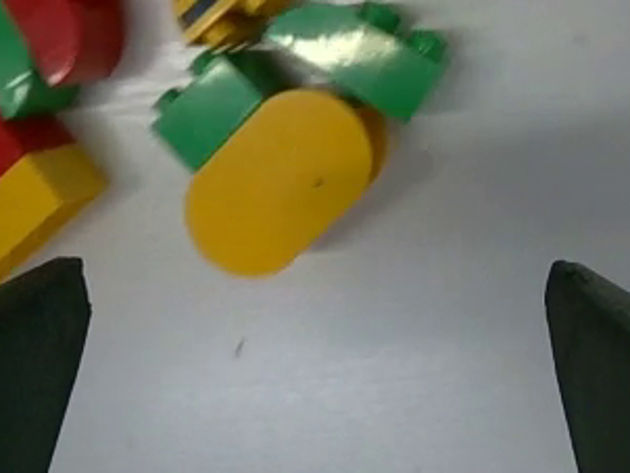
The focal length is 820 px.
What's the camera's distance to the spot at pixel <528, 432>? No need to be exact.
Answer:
Approximately 0.27 m.
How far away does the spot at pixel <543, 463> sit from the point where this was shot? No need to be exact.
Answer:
I'd estimate 0.27 m.
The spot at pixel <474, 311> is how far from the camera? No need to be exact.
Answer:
0.26 m, roughly.
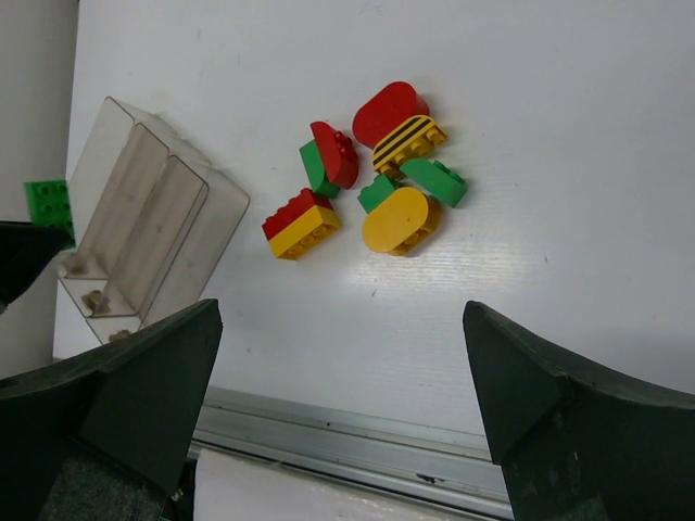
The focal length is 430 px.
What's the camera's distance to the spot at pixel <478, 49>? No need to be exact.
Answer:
Approximately 0.36 m.
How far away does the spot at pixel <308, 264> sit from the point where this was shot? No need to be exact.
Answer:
I'd estimate 0.42 m.
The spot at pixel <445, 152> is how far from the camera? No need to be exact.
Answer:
0.36 m, roughly.
